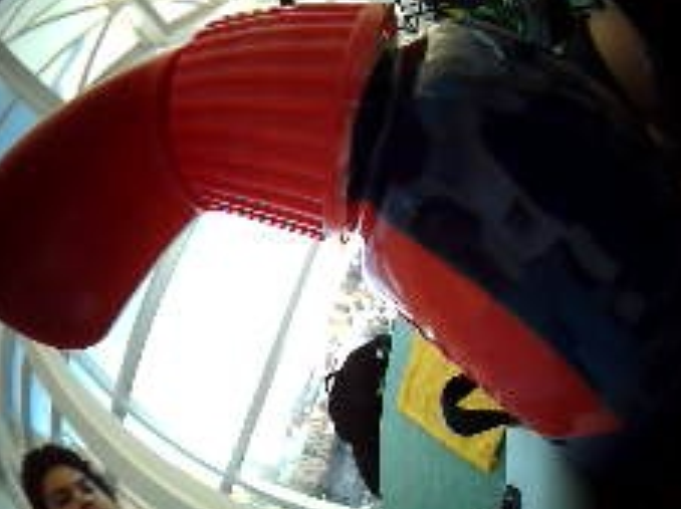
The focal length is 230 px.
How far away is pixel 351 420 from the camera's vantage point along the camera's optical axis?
0.694m

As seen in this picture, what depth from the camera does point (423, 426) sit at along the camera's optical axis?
0.273 m

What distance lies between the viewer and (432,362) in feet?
1.143

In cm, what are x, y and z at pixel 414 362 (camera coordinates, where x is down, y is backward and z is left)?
(20.9, -41.9, -14.8)

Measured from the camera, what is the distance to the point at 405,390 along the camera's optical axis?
0.396 m

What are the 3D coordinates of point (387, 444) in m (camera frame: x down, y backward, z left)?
(0.363, -0.360, -0.099)

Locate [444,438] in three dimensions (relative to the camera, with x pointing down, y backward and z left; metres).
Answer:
(0.213, -0.213, -0.129)

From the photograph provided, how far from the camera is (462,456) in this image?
0.555 feet

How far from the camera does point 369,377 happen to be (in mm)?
756

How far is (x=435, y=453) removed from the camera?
213 mm

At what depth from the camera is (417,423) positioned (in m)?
0.298

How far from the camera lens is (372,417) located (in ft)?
2.239
